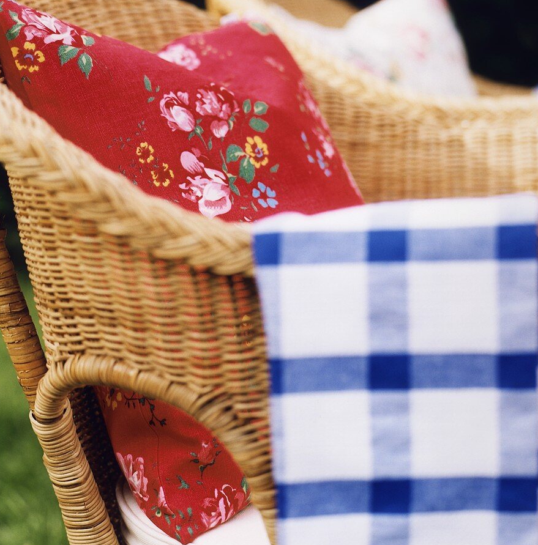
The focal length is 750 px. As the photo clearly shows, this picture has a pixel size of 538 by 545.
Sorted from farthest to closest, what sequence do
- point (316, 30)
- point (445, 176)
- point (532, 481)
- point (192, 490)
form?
point (316, 30) → point (445, 176) → point (192, 490) → point (532, 481)

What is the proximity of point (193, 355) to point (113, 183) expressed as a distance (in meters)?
0.16

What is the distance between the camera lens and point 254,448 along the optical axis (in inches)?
25.9

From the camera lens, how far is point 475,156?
125 centimetres

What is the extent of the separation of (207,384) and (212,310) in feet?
0.22

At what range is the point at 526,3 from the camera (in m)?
3.00

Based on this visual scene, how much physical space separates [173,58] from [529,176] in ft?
2.01

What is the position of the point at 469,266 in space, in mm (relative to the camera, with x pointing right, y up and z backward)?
(157, 4, -591)

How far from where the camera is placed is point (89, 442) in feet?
3.07

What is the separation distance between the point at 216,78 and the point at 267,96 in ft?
0.26

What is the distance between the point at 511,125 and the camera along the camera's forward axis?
1.27 metres

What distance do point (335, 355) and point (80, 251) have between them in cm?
25

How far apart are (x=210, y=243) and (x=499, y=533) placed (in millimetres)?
338

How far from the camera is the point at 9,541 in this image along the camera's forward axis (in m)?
1.45

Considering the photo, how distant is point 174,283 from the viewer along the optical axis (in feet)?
2.12

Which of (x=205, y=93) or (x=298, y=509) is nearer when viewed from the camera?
(x=298, y=509)

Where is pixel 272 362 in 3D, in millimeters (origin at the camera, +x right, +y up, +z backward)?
(2, -73, -612)

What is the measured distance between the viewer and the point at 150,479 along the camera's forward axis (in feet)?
2.74

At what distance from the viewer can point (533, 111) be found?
129 cm

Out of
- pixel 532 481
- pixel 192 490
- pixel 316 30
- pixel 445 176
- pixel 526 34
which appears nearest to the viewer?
pixel 532 481

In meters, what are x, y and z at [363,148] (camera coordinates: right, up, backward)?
(0.16, 0.21, -1.28)

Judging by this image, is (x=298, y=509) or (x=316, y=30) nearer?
(x=298, y=509)

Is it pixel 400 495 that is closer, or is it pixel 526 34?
pixel 400 495
